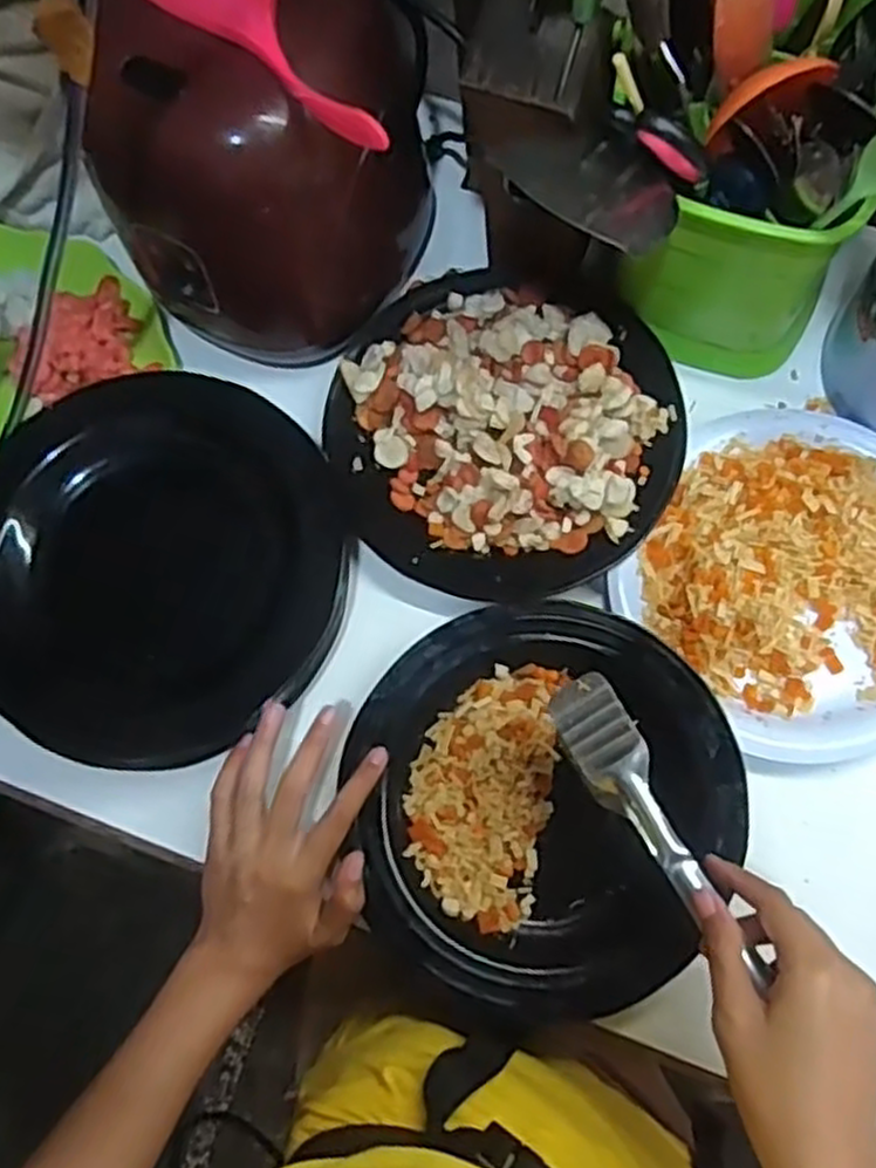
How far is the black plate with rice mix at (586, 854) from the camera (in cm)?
49.8
